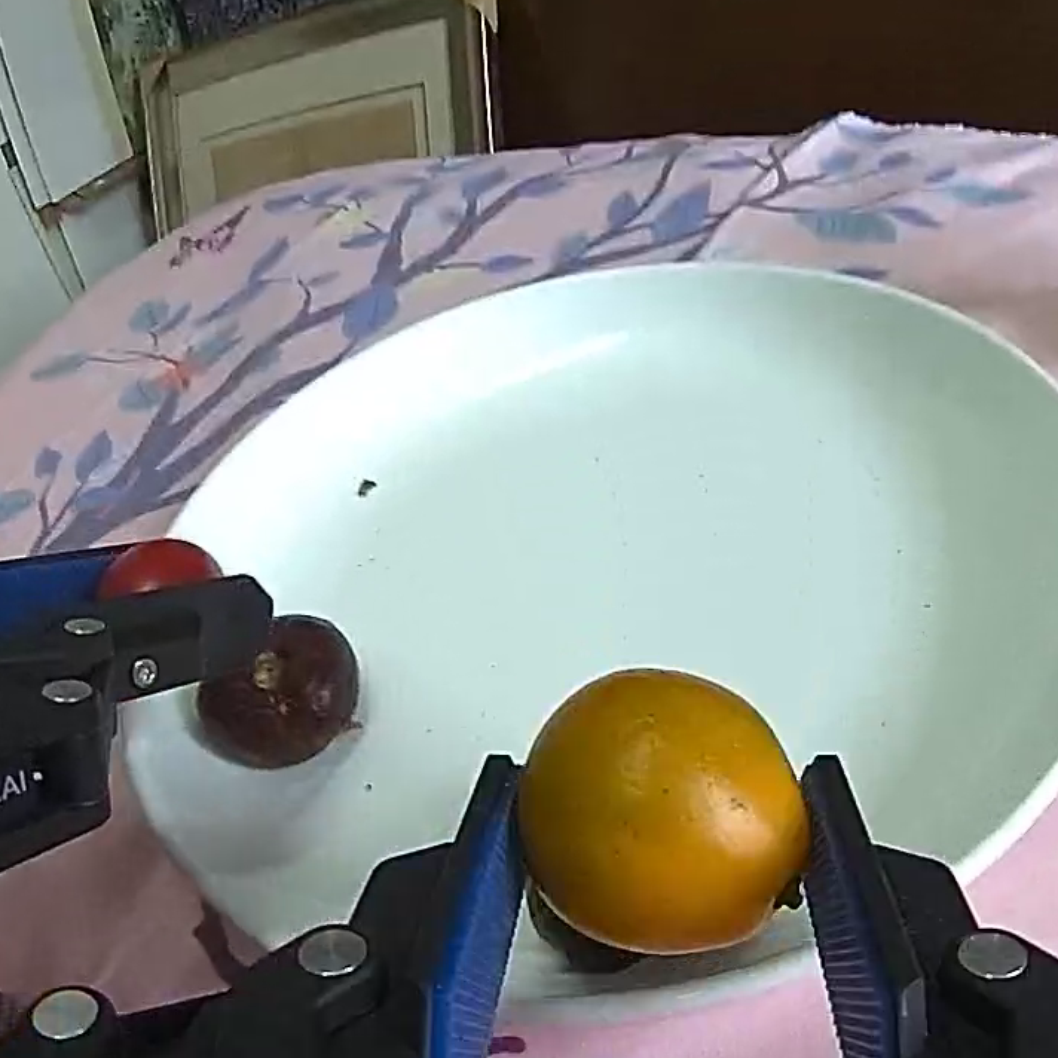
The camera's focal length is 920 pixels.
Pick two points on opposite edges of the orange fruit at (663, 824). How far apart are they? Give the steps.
Actual size ≈ 3.7 cm
Edges: (640, 668), (684, 959)
Size in pixels = √((684 − 640)² + (959 − 668)²) = 294 px
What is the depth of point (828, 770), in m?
0.114
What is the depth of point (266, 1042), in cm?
6.1
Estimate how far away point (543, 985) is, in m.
0.134
